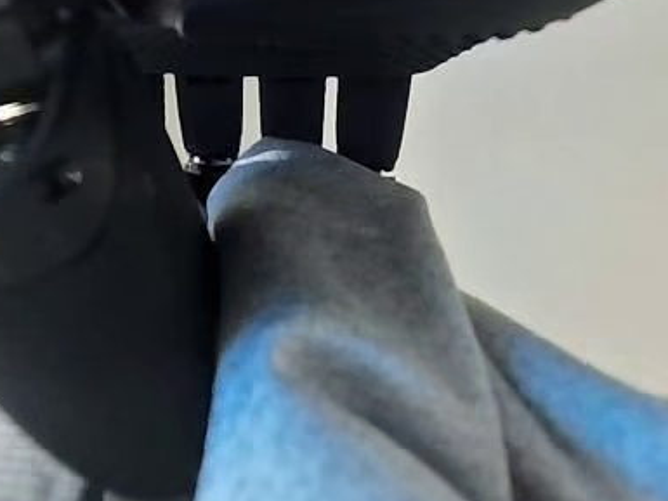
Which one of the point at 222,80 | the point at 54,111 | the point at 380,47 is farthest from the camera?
the point at 222,80

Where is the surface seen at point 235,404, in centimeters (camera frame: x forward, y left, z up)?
(6.2, 1.2, -1.8)

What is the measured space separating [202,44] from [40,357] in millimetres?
41

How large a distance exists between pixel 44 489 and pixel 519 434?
0.195 feet

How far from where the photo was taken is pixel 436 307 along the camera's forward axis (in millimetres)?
74

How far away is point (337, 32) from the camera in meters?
0.06

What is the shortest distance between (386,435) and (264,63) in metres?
0.05

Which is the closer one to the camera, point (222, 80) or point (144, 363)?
point (144, 363)

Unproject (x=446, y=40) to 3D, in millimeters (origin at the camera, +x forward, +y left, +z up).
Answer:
(67, -14, 26)

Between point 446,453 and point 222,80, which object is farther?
point 222,80

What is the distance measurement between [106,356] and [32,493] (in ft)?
0.06

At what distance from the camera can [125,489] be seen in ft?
0.22

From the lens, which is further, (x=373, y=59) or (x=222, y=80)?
(x=222, y=80)

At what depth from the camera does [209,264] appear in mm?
70

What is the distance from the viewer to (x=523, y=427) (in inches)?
2.87

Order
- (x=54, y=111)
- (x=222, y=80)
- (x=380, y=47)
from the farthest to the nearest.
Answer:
(x=222, y=80) > (x=380, y=47) > (x=54, y=111)

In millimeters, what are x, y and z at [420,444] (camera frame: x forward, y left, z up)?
(64, -10, -22)

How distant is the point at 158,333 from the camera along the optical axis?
6.1 cm

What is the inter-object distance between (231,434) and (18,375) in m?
0.03

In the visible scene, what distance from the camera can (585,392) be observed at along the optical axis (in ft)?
0.25

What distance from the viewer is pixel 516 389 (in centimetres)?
7.8

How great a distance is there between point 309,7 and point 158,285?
0.04 metres

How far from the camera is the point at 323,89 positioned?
0.12 metres
